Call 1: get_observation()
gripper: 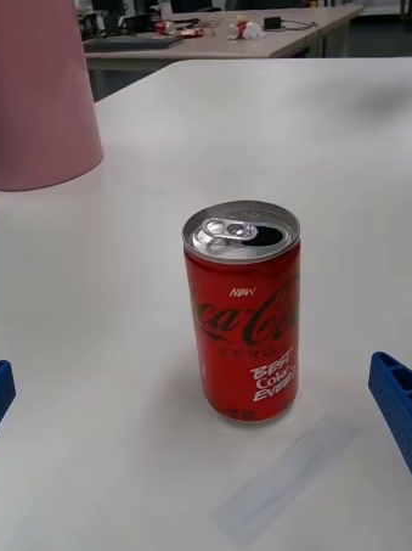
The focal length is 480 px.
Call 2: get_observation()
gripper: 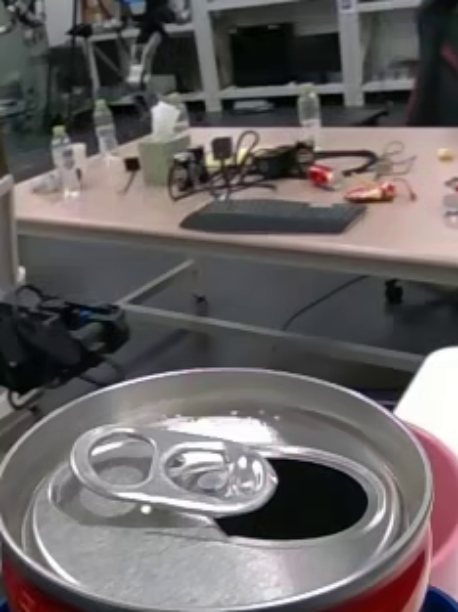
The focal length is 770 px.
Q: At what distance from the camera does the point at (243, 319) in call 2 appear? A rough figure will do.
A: 315 cm
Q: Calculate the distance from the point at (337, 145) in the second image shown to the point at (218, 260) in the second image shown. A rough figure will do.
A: 149 cm
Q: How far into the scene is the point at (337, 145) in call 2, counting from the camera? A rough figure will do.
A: 243 cm
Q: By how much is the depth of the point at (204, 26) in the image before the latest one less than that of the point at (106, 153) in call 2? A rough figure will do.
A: 67 cm
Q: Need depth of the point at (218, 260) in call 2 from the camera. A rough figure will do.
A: 385 cm
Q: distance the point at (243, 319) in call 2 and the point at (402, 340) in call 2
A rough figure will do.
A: 70 cm
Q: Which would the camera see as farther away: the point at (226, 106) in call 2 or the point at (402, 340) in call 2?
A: The point at (226, 106) in call 2
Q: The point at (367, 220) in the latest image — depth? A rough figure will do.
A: 178 cm
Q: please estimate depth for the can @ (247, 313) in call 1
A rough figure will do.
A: 21 cm
